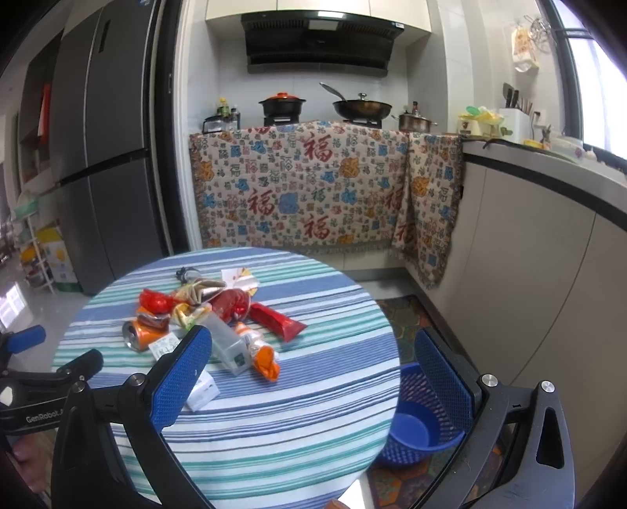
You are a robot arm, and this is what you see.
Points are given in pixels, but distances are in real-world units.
Prompt: So how far is pixel x=179, y=309 from pixel x=152, y=145? A rough figure will do. Spell it out.
Response: Eighty-five centimetres.

Prompt: Do you think pixel x=306, y=171 or pixel x=179, y=309 is closer to the camera?
Response: Pixel x=179, y=309.

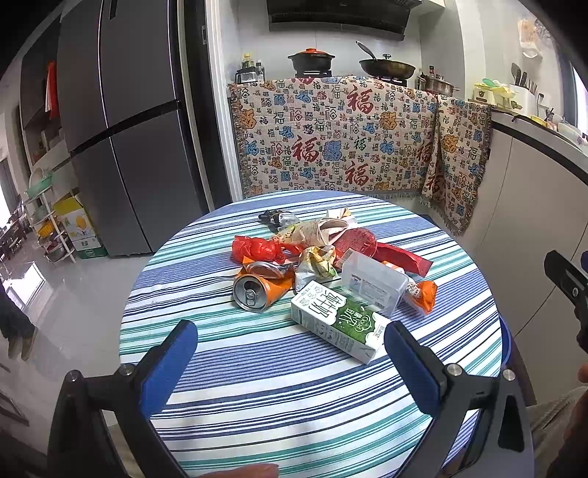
Prompt: So how far is pixel x=215, y=188 from pixel x=147, y=302? A rough figure will do. Spell it out.
Response: Seventy-five centimetres.

Prompt: Do you think pixel x=236, y=371 or pixel x=326, y=230 is closer to the camera?
Response: Pixel x=236, y=371.

